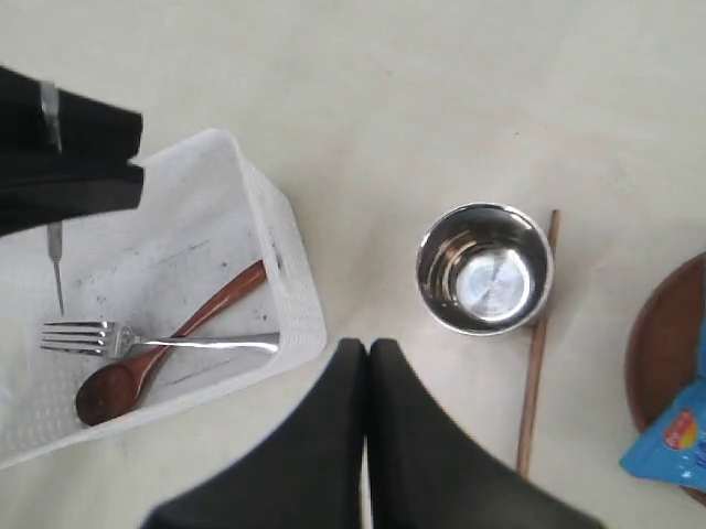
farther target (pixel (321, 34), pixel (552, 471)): pixel (321, 34)
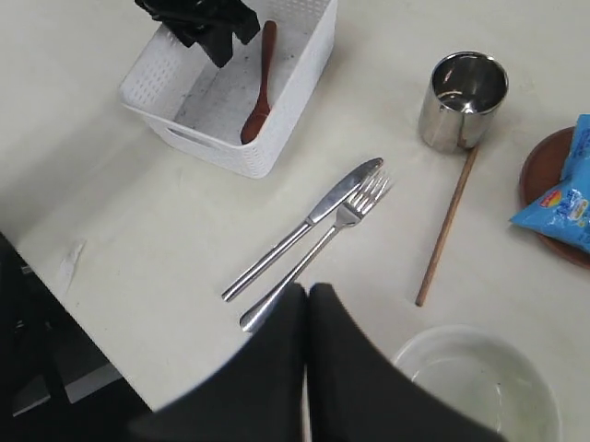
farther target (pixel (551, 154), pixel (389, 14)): pixel (389, 14)
